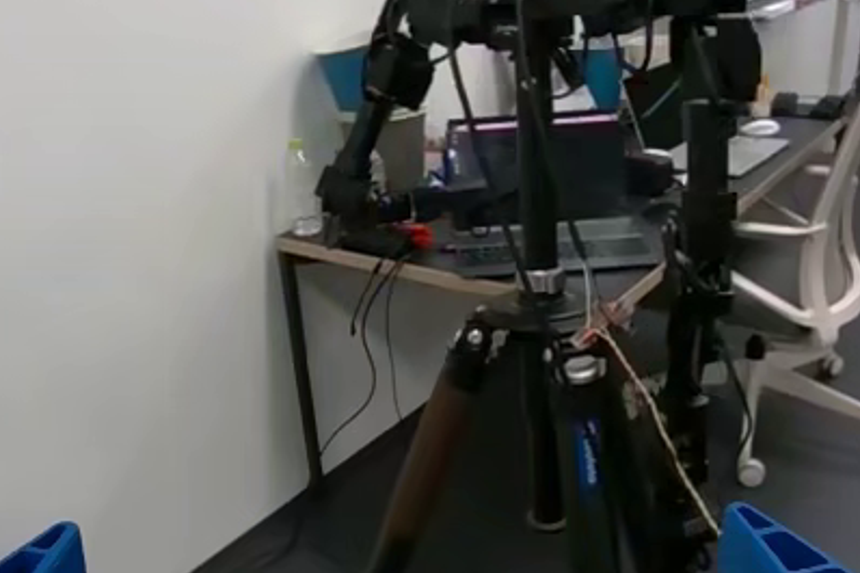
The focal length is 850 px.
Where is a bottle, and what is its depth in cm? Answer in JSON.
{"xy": [299, 184], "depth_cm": 189.1}
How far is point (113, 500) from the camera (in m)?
1.670
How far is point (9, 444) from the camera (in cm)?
147.4
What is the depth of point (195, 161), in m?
1.663
